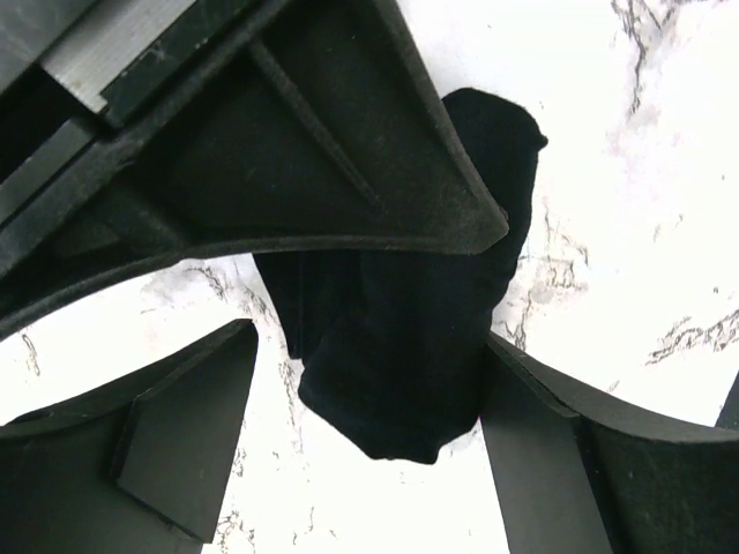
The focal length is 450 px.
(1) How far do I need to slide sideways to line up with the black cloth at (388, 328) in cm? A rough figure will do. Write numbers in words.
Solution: one centimetre right
